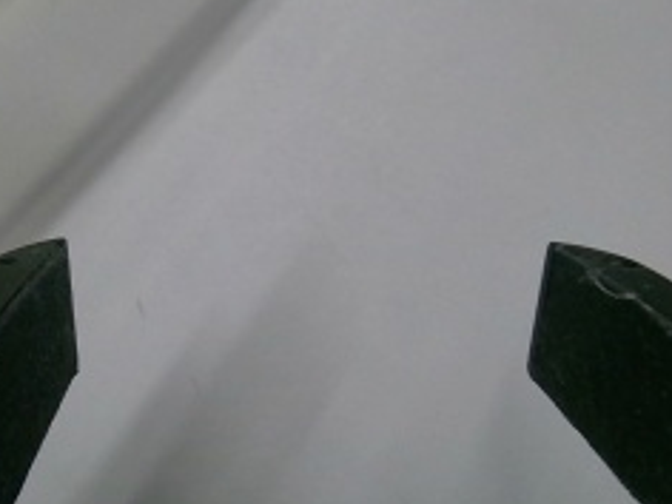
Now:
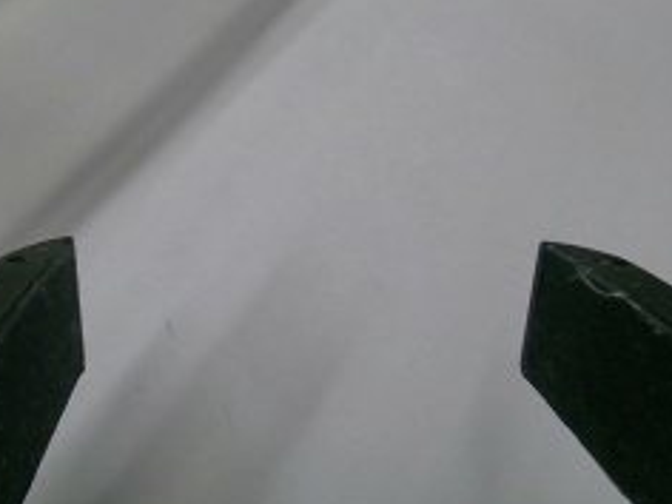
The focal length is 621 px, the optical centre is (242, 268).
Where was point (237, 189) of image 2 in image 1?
[207, 177]
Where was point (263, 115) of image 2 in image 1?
[231, 104]
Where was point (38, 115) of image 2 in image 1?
[17, 120]
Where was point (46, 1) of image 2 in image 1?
[23, 11]
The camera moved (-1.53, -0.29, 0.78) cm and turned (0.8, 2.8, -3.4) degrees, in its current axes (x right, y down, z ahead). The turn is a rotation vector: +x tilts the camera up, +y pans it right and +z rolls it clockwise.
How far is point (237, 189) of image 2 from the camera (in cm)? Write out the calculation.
Match in image 1: (207, 177)
Lens distortion: small
Without the rotation = (207, 177) rotated by (-0.8, -2.8, 3.4) degrees = (182, 183)
Disparity in x = 182 − 237 = -55 px
Pixels from centre = 182 − 242 = -60 px
Depth = (focal length × move right − pixels from centre × move ahead) / disparity = (621 × (-1.53) − (-60) × 0.78) / (-55) = (-950.13 − (-46.8)) / (-55) = -903.33 / (-55) = 16.4 cm
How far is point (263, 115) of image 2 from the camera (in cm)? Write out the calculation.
Match in image 1: (231, 104)
Lens distortion: small
Without the rotation = (231, 104) rotated by (-0.8, -2.8, 3.4) degrees = (210, 112)
Disparity in x = 210 − 263 = -53 px
Pixels from centre = 210 − 242 = -32 px
Depth = (focal length × move right − pixels from centre × move ahead) / disparity = (621 × (-1.53) − (-32) × 0.78) / (-53) = (-950.13 − (-24.96)) / (-53) = -925.17 / (-53) = 17.5 cm
